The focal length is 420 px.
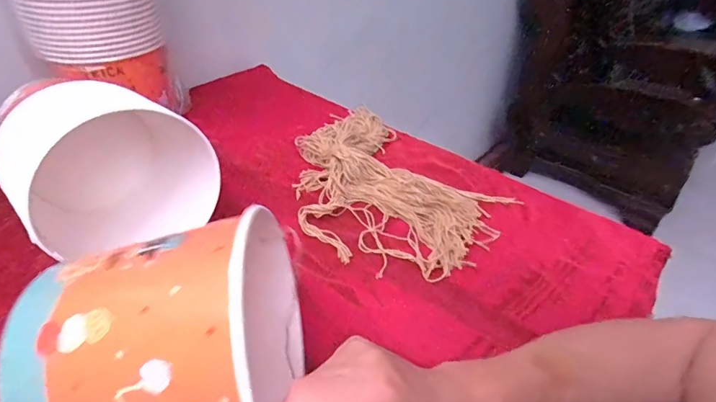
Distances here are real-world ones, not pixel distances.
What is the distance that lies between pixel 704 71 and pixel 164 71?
2557mm

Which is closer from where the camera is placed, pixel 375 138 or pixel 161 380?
pixel 161 380

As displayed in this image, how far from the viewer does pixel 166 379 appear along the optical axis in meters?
0.213

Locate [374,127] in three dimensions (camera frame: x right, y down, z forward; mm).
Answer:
(27, -116, 661)

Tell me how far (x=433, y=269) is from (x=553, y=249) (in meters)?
0.146

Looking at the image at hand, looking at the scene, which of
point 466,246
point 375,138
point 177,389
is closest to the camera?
point 177,389

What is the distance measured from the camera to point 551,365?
0.958ft

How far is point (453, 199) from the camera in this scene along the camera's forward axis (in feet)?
1.739

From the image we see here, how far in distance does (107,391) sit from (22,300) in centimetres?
8.6

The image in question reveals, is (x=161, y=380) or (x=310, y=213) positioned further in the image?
(x=310, y=213)

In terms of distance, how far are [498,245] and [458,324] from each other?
12.1 cm

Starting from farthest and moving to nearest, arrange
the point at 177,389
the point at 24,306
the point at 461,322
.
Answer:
1. the point at 461,322
2. the point at 24,306
3. the point at 177,389

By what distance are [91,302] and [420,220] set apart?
342mm

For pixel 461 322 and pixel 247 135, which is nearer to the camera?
pixel 461 322

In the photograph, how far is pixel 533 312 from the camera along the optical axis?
0.410 metres

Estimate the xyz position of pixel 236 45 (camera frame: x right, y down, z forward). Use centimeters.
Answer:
(-29.7, -38.1, 101.9)

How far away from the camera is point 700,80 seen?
2.108 meters

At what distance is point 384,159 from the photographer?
2.032 ft

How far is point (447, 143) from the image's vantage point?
94.3 centimetres

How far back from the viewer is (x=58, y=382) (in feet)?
0.726

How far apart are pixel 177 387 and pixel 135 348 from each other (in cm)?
3.0

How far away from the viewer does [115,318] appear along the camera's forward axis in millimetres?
224

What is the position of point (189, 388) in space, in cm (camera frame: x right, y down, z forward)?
(-8.5, 9.5, 21.2)
